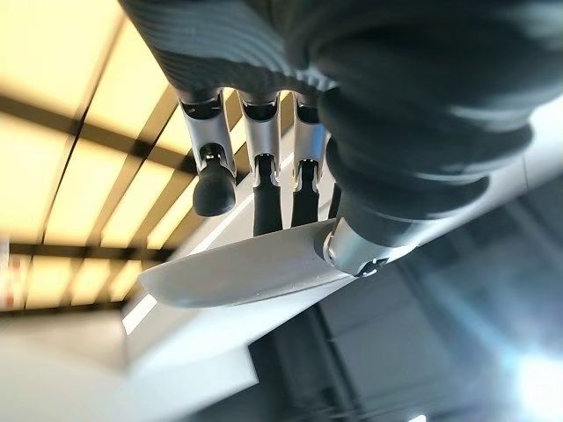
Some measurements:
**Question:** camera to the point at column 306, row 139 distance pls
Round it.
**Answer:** 15 cm

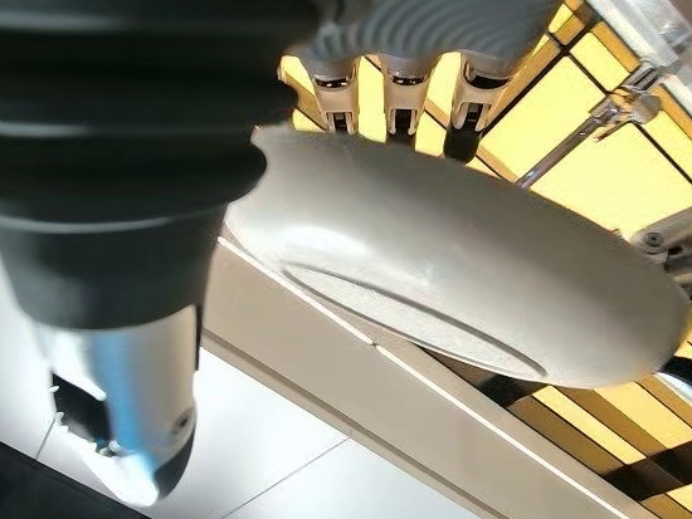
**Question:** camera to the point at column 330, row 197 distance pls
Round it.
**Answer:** 10 cm

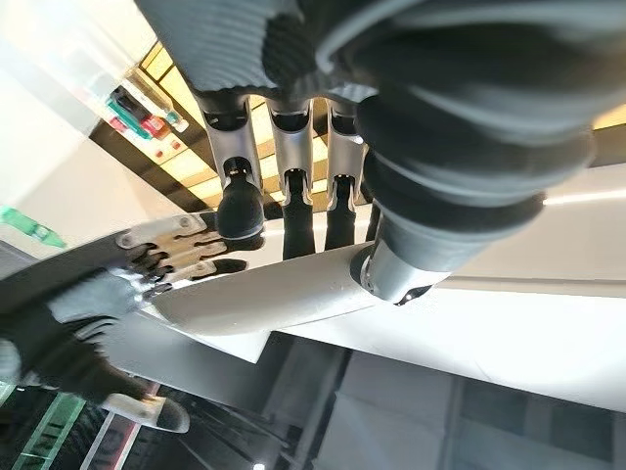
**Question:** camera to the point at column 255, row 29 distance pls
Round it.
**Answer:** 6 cm

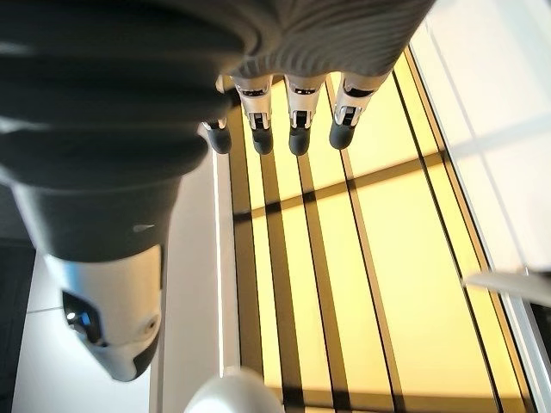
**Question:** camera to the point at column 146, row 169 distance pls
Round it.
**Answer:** 6 cm

